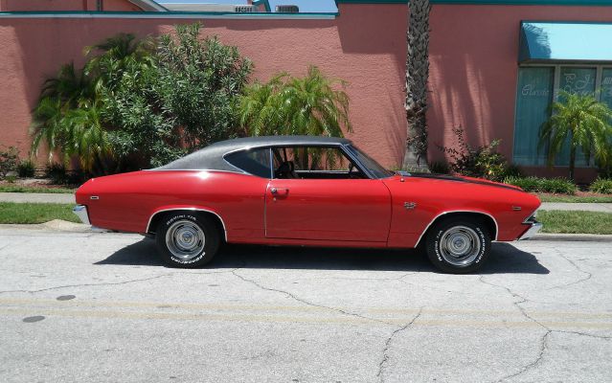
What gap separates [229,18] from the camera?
1364 centimetres

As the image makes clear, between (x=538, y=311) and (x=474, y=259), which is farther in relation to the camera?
(x=474, y=259)

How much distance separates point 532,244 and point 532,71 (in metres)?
6.50

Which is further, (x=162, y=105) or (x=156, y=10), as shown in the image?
(x=156, y=10)

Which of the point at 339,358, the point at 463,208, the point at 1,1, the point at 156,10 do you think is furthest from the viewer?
the point at 156,10

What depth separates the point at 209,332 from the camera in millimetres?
4859

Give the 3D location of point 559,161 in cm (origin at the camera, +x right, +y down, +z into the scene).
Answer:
(590, -70, 1398)

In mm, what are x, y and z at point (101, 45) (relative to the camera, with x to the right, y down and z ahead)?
(-4566, -3254, 13391)

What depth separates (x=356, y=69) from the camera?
44.7 ft

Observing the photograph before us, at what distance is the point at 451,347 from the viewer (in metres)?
4.60

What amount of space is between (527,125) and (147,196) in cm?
1006

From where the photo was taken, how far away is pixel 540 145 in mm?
13109

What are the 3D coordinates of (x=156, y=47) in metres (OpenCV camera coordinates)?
(-3.33, -3.21, 13.40)

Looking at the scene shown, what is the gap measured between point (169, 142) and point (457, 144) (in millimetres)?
6430

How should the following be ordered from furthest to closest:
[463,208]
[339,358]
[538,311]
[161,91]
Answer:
[161,91], [463,208], [538,311], [339,358]

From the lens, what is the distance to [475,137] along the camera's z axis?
1367 cm

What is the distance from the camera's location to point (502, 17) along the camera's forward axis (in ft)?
43.9

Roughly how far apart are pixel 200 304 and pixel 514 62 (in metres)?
10.5

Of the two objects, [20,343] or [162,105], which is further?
[162,105]

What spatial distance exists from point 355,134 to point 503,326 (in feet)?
29.7

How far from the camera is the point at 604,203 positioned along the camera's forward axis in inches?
454

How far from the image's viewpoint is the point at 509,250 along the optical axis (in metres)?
8.00

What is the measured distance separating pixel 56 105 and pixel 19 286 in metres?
7.80
